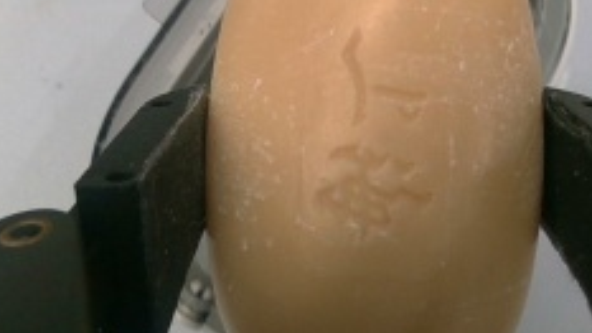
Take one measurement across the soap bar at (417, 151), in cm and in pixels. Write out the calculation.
True span ≈ 5.7 cm
Endpoints: (209, 151), (539, 151)
Span in the image = 539 − 209 = 330 px
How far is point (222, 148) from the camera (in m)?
0.093
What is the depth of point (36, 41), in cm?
19.5
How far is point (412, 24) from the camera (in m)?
0.088
